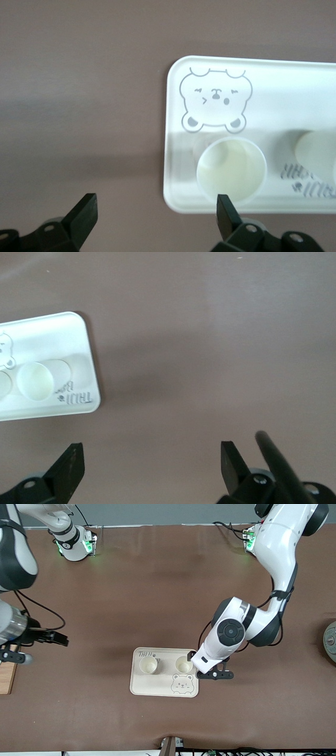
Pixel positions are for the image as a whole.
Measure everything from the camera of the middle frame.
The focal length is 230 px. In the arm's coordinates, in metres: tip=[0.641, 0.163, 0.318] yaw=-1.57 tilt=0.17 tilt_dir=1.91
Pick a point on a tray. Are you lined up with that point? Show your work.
Tray: pixel (63, 335)
Where the gripper would land: (185, 363)
Gap right in the picture ≈ -0.258 m
Gap up in the picture ≈ 0.056 m
Picture right, in the arm's axes = (cos(yaw), sin(yaw)) = (cos(-1.57), sin(-1.57)) = (0.001, -1.000)
Picture up, in the arm's axes = (-sin(yaw), cos(yaw)) = (1.000, 0.001)
Move = gap right · picture right + gap up · picture up = -0.258 · (0.001, -1.000) + 0.056 · (1.000, 0.001) = (0.056, 0.258) m
New position = tip + move = (0.641, 0.163) + (0.056, 0.258) = (0.697, 0.421) m
Distance to move = √(0.056² + 0.258²) = 0.264 m
Lined up (within 0.02 m)? 0.264 ≥ 0.02, so no
